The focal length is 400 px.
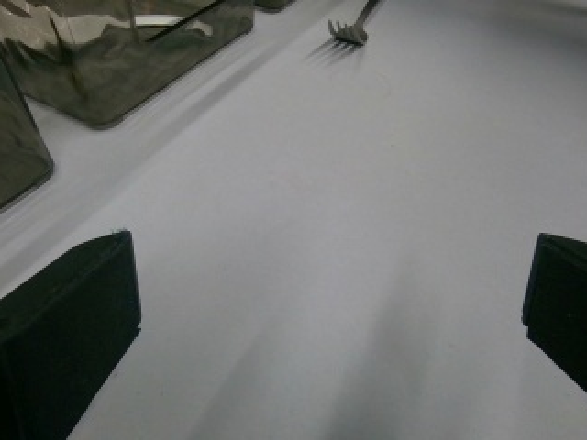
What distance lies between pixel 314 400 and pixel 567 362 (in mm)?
78

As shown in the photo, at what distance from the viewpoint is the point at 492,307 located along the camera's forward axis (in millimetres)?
159

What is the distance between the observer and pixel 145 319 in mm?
144

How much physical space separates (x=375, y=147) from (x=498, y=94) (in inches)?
4.34

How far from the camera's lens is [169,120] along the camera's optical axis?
0.711 ft

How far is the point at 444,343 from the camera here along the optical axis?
0.484 feet

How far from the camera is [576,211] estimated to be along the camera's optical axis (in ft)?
0.649

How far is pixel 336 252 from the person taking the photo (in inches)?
6.70

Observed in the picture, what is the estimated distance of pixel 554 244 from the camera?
0.254 ft

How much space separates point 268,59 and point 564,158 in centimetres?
18.9

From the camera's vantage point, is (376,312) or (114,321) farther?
(376,312)

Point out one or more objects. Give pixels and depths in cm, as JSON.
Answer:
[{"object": "fork", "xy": [347, 30], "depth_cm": 28.8}]

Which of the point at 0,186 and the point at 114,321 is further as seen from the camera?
the point at 0,186

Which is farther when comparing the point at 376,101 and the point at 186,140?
the point at 376,101

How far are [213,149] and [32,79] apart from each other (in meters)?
0.098

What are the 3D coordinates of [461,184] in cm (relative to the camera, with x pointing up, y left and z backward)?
(1.8, -8.6, -20.4)

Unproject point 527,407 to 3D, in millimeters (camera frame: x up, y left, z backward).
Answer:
(-64, -80, -135)

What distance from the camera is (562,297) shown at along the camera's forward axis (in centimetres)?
7.6
